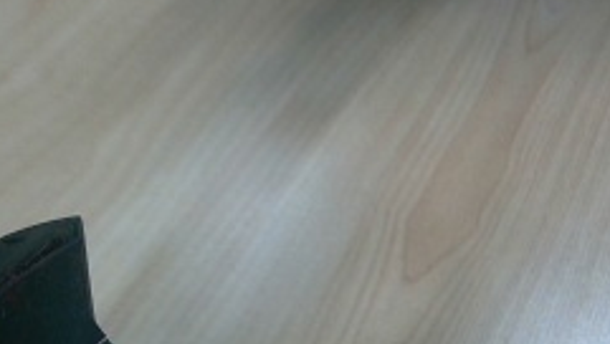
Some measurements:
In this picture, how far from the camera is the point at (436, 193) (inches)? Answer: 8.0 inches.
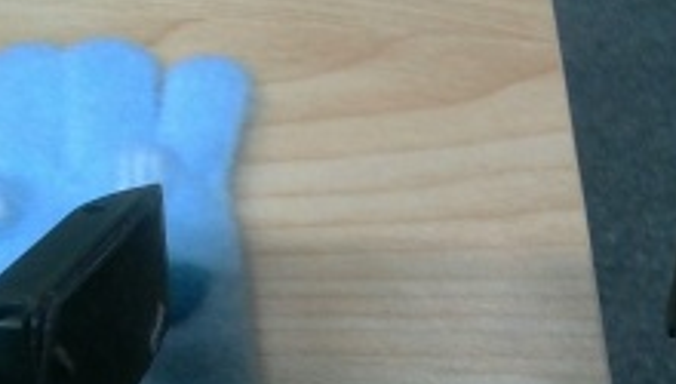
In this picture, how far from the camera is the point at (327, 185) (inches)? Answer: 5.4 inches.
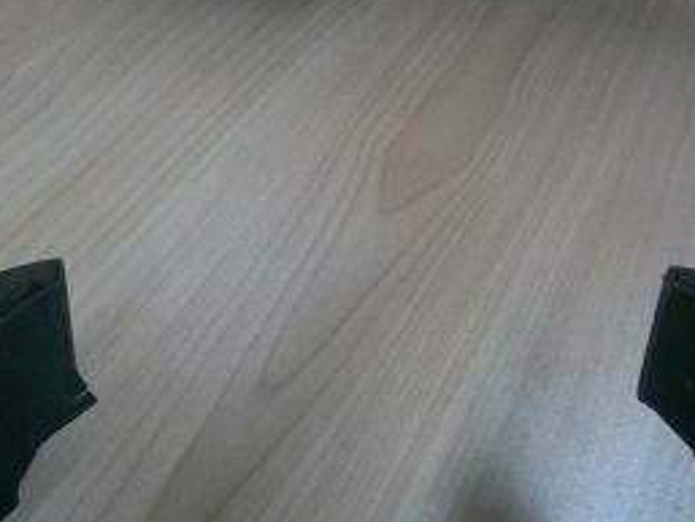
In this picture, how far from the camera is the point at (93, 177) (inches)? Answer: 6.3 inches.
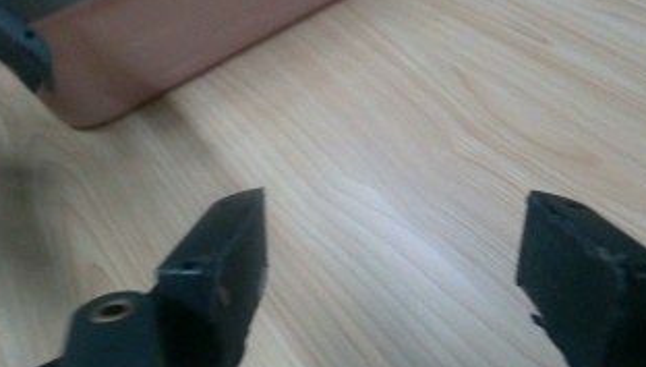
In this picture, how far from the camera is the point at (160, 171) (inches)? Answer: 10.1 inches.
